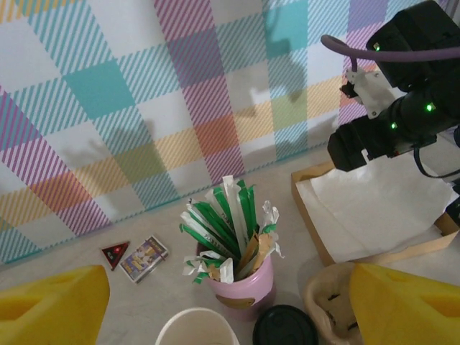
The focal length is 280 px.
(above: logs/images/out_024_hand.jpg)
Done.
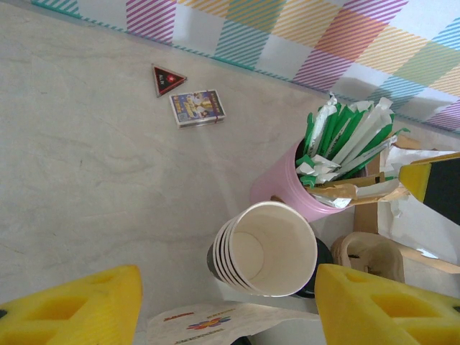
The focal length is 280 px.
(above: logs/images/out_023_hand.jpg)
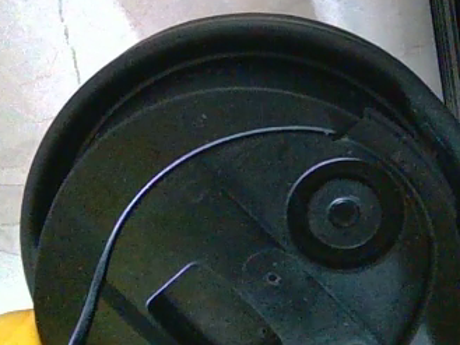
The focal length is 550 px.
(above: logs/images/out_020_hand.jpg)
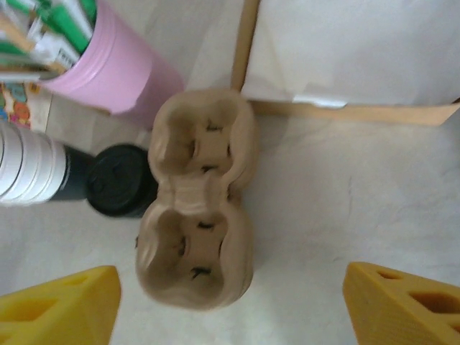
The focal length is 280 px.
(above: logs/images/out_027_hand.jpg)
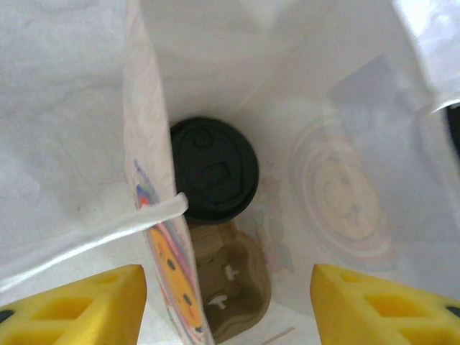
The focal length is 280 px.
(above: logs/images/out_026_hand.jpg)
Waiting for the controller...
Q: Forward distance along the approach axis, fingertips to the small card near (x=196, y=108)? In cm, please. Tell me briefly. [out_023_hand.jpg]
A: Approximately 42.0 centimeters.
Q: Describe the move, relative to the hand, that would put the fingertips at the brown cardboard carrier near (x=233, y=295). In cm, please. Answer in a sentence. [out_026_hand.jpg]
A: I'd say 0.9 centimeters right, 19.6 centimeters down and 16.2 centimeters forward.
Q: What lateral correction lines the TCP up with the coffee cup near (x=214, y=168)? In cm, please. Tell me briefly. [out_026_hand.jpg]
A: Something like 0.9 centimeters left.
